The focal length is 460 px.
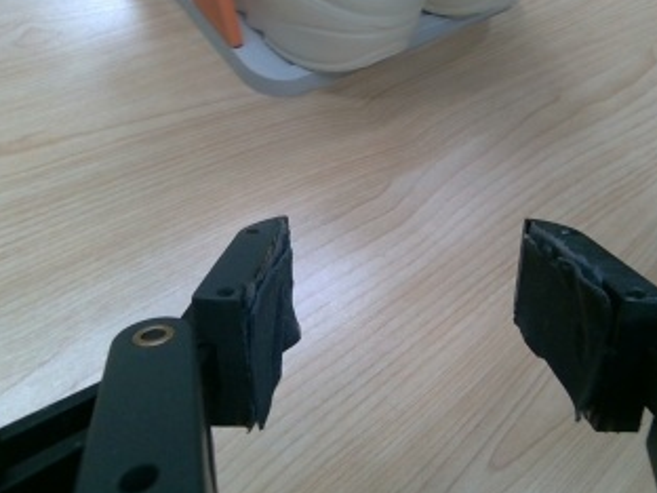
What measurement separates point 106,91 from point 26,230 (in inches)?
3.08

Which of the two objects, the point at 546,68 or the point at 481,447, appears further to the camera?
the point at 546,68

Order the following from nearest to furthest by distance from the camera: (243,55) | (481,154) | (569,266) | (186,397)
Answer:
(186,397)
(569,266)
(243,55)
(481,154)

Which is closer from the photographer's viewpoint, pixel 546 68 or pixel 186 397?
pixel 186 397

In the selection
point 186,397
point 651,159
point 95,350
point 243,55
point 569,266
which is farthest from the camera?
point 651,159

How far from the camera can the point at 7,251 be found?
7.18 inches

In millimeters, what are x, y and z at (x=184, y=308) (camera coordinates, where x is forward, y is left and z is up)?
(186, 57, -25)

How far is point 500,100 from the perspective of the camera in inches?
11.24

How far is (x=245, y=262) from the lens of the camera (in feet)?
0.280

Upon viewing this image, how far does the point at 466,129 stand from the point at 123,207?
0.190 m

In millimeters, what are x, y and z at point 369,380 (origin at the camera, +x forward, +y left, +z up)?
(189, -17, -55)

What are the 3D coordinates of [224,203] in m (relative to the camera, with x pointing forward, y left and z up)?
(0.212, 0.047, 0.020)

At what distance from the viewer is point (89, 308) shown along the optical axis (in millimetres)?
179

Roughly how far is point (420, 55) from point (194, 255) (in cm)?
19.3

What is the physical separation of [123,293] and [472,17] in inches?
11.07

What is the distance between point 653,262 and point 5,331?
12.46 inches

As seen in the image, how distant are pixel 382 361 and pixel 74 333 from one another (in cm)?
11.9

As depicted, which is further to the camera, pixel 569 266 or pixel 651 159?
pixel 651 159

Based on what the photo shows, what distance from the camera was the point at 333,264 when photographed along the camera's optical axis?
20.9 centimetres

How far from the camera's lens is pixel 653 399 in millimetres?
69

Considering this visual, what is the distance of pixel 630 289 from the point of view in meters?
0.070

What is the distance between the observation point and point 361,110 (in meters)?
0.255

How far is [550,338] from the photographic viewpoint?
88mm
